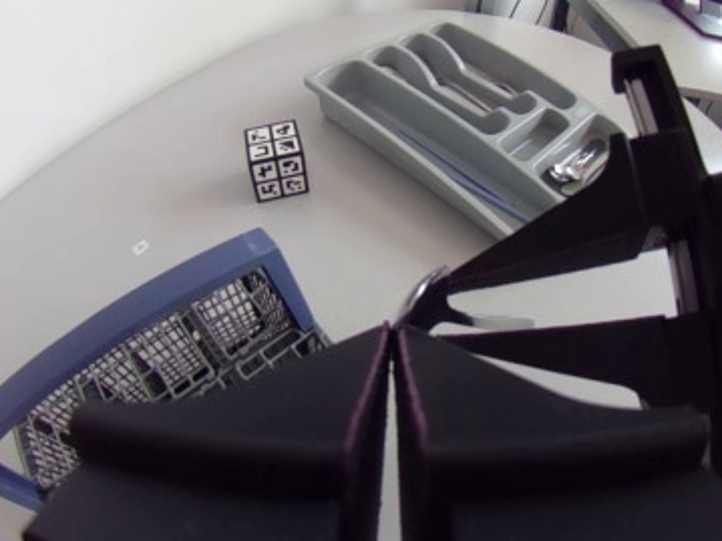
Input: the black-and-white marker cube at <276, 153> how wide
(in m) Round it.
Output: 0.06 m.
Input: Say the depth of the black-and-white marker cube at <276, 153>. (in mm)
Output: 460 mm.
